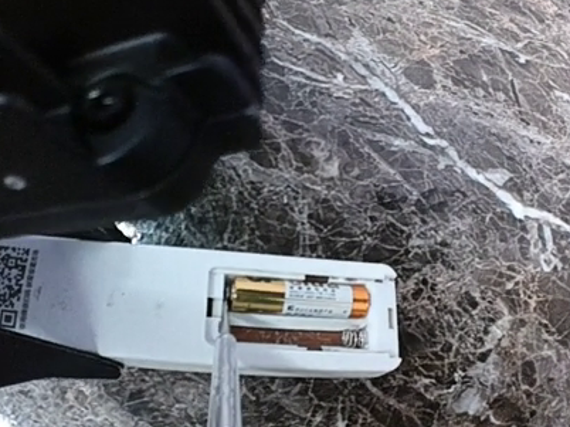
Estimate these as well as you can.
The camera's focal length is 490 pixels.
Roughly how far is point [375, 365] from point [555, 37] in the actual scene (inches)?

8.3

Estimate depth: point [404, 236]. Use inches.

7.6

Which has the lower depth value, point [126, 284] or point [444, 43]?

point [126, 284]

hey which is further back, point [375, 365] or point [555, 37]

point [555, 37]

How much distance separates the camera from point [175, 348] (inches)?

5.1

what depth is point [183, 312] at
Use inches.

5.3

